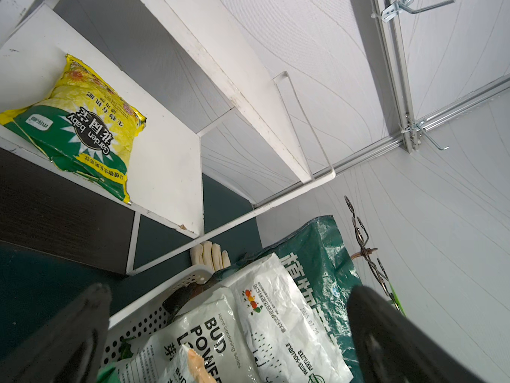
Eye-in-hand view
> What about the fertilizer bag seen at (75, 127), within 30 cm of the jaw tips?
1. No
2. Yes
2.
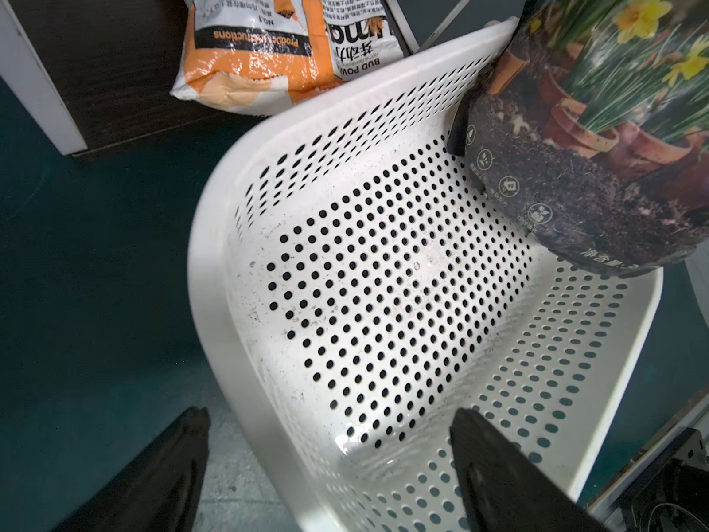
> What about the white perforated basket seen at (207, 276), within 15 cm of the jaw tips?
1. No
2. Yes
2.
